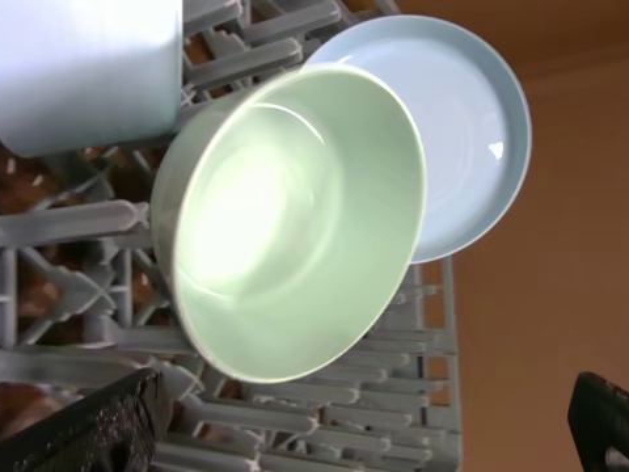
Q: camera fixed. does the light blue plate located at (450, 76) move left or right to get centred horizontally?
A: left
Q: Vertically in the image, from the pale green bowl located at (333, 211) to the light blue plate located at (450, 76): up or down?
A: up
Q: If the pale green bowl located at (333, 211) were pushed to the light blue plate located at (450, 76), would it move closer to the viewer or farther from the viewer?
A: farther
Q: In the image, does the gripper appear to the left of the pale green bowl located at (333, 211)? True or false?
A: false
